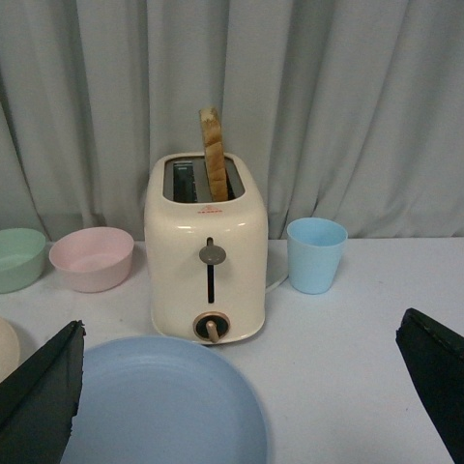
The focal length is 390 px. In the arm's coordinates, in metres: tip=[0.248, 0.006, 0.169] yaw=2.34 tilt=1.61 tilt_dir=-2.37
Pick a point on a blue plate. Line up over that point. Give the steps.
Blue plate: at (160, 400)
Going straight down, the gripper lands: below the picture
Offset right in the picture ≈ -0.050 m
Offset up in the picture ≈ 0.176 m
Picture right, in the arm's axes = (cos(yaw), sin(yaw)) = (cos(2.34), sin(2.34)) = (-0.696, 0.718)
Picture up, in the arm's axes = (-sin(yaw), cos(yaw)) = (-0.718, -0.696)
Move = offset right × picture right + offset up × picture up = -0.050 × (-0.696, 0.718) + 0.176 × (-0.718, -0.696) = (-0.092, -0.158) m
Goal = tip + move = (0.248, 0.006) + (-0.092, -0.158) = (0.156, -0.152) m
Distance to move = √((-0.092)² + (-0.158)²) = 0.183 m
Lined up before the move (within 0.02 m)? 0.183 ≥ 0.02, so no
